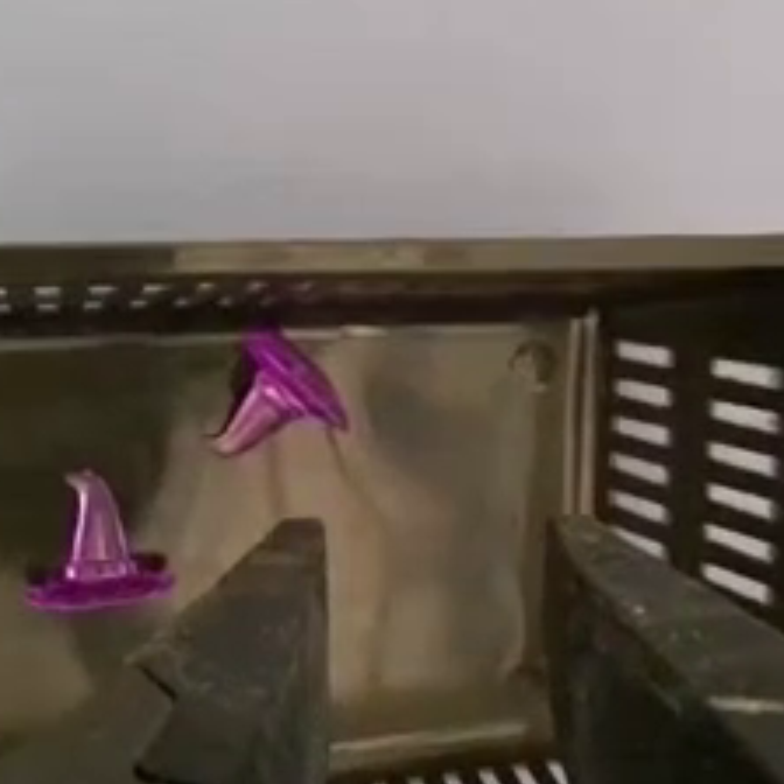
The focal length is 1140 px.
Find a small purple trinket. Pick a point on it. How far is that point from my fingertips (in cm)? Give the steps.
Where the fingertips would meet: pixel (450, 581), depth ≈ 10.9 cm
Small purple trinket: pixel (110, 579), depth ≈ 18.6 cm
Forward = object depth − fingertip depth = 18.6 − 10.9 = 7.7 cm
Right of the fingertips ≈ -4.8 cm
Down from the fingertips ≈ 1.3 cm
Total distance = √(forward² + right² + down²) = √(7.7² + (-4.8)² + 1.3²) = 9.2 cm
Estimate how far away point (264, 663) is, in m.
0.074
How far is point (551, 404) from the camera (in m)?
0.206
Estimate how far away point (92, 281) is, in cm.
13.5
